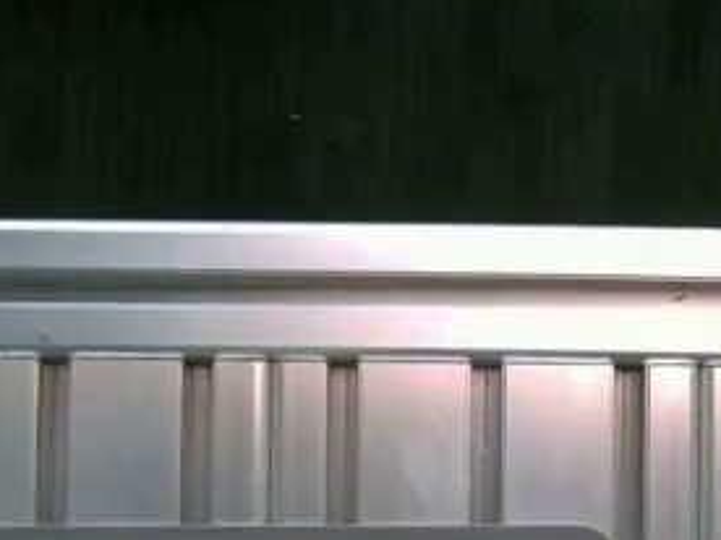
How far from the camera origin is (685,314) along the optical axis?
0.281m

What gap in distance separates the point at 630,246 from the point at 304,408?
10.1cm

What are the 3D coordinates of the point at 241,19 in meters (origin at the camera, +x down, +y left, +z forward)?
(-0.265, 0.123, 1.184)

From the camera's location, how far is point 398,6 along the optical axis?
3.848 ft

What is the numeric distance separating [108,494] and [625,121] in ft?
3.086

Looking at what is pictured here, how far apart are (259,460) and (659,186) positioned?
0.909 m

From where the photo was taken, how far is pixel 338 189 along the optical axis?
1.139 m

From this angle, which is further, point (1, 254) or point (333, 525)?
point (1, 254)

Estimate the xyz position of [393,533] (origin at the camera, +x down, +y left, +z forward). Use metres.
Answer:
(0.070, -0.009, 0.271)

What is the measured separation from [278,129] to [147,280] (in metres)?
0.873

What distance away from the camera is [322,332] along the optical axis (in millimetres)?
289

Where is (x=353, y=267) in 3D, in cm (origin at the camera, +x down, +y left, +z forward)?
(0.0, 0.1, 29.1)

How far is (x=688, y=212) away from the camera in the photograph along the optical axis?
3.618ft

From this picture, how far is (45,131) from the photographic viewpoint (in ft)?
3.873

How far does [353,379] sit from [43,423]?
0.283ft

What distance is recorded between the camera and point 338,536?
27.1 cm

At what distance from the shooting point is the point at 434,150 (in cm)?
113.9

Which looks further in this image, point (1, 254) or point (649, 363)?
point (1, 254)

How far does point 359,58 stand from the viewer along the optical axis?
1165mm

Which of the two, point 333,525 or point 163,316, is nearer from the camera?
point 333,525

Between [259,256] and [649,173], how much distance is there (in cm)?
89.5
